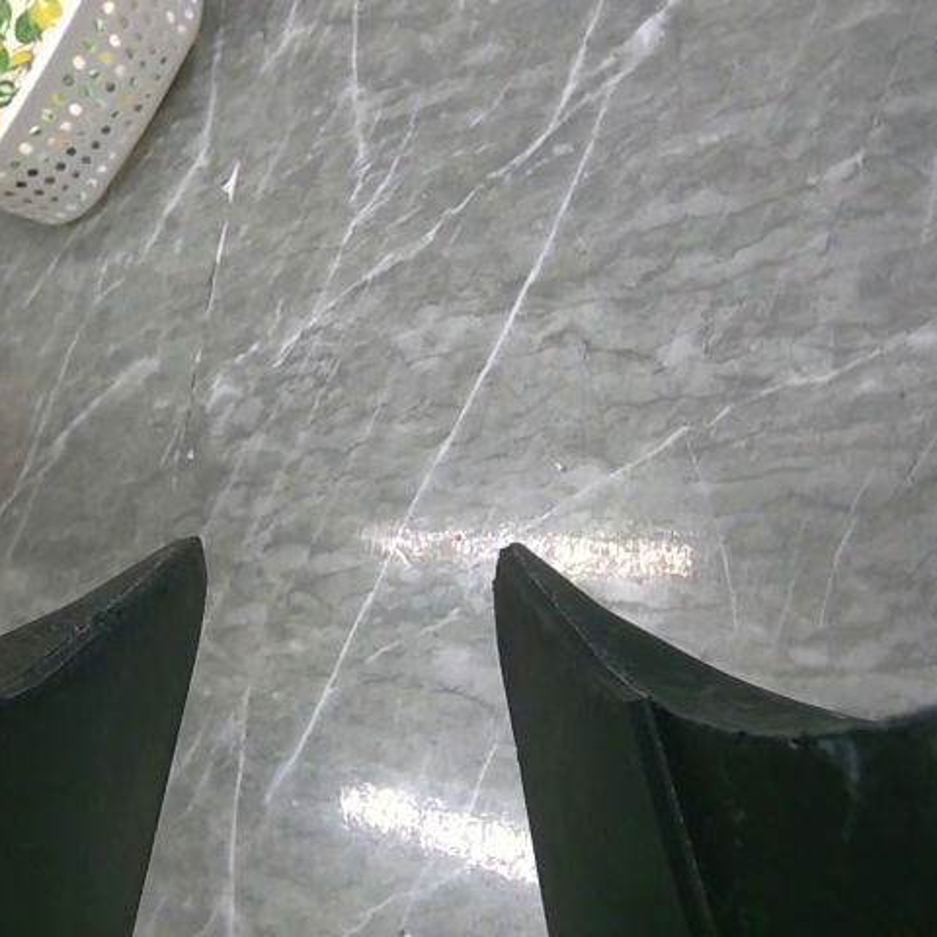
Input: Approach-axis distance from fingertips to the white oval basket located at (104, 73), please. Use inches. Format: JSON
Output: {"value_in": 15.1}
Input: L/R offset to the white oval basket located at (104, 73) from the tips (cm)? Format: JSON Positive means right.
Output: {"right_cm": -15.6}
